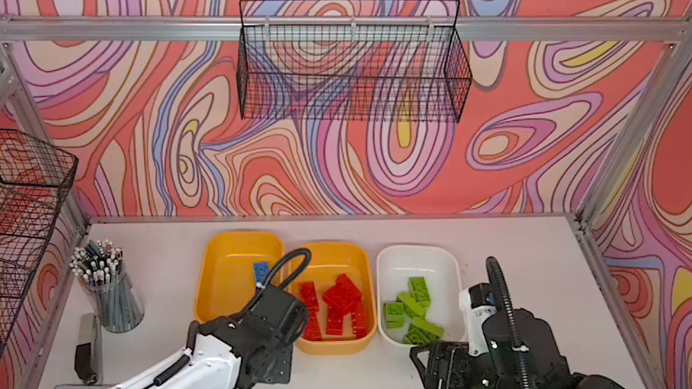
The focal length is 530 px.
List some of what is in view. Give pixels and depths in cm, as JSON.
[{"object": "red lego brick", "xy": [361, 320], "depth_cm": 104.1}, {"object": "cup of pencils", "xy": [98, 267], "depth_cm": 91.5}]
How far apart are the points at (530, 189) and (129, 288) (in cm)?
92.0
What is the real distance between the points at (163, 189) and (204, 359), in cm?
73.8
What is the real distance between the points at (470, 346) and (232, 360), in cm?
30.1
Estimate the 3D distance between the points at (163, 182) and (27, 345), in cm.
44.7
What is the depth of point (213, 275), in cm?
114.2
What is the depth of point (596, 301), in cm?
111.0
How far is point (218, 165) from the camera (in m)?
1.183
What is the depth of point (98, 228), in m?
1.255
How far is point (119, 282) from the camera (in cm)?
95.1
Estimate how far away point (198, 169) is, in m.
1.187
